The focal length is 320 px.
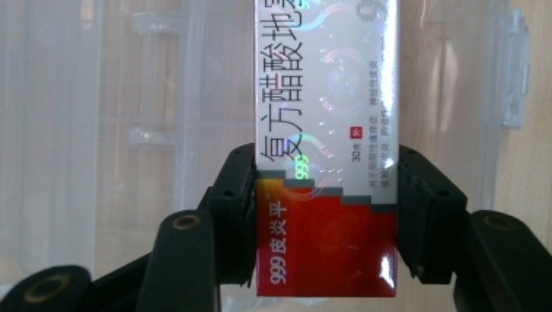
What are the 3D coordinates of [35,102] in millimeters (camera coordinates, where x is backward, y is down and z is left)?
(-358, -59, 267)

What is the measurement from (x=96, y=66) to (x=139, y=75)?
0.169ft

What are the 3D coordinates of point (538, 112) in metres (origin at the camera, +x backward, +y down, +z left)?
(-0.250, -0.036, -0.217)

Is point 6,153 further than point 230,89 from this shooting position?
Yes

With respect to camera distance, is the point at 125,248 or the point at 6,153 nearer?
the point at 125,248

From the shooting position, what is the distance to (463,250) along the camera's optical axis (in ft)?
0.218

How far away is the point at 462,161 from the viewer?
10.41 inches

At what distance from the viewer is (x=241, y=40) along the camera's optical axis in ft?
0.995

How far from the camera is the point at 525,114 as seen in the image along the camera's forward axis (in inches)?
9.94

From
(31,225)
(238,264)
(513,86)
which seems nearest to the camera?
(238,264)

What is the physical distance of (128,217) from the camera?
1.108 ft

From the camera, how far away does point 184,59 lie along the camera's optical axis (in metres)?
0.317

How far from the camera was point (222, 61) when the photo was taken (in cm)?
30.9

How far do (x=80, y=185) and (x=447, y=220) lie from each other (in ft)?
1.235

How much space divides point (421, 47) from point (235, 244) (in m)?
0.264

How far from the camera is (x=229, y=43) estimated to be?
0.306 metres
